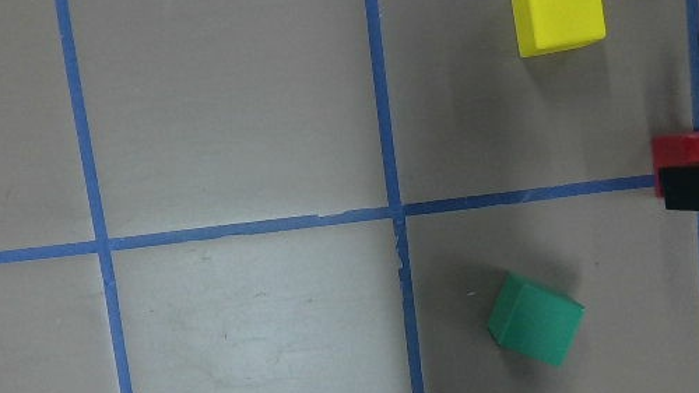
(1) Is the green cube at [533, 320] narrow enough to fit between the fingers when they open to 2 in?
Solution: no
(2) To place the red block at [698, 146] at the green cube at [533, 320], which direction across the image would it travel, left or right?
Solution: left
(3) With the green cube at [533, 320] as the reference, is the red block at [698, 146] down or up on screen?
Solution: up
